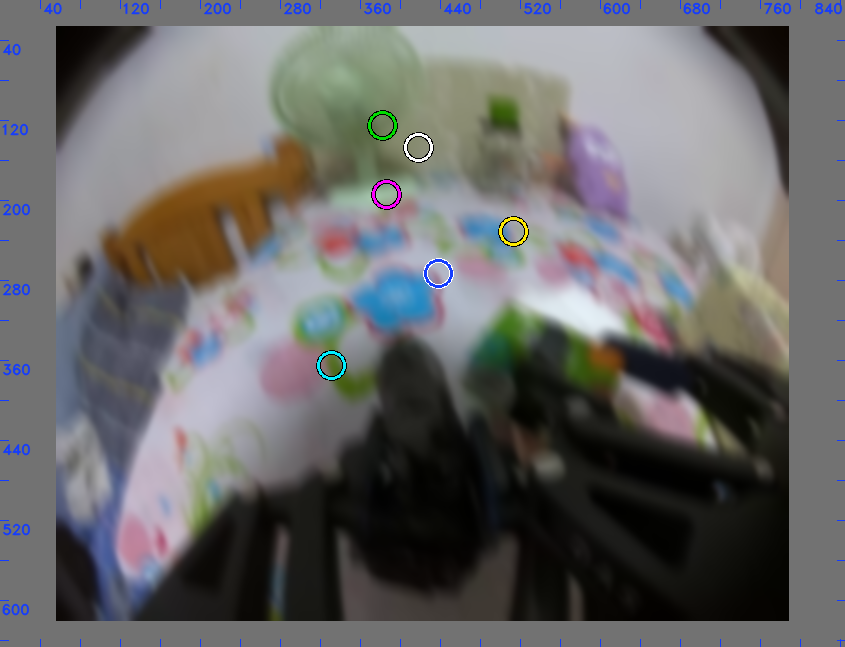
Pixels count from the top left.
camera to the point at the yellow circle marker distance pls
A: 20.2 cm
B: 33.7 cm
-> B
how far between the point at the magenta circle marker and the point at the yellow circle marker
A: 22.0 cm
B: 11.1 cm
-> A
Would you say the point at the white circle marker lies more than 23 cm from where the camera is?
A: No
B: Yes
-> B
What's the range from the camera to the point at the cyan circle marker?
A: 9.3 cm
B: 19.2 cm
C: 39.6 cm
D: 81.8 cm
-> B
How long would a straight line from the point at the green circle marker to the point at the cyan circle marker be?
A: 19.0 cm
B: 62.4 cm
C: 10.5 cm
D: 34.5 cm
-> D
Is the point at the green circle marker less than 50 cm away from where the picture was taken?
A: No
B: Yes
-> B
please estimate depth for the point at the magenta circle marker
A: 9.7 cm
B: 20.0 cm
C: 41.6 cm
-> C
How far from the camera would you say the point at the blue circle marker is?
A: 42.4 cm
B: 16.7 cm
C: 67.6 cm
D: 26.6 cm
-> D
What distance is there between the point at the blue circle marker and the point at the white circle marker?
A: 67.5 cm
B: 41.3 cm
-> B
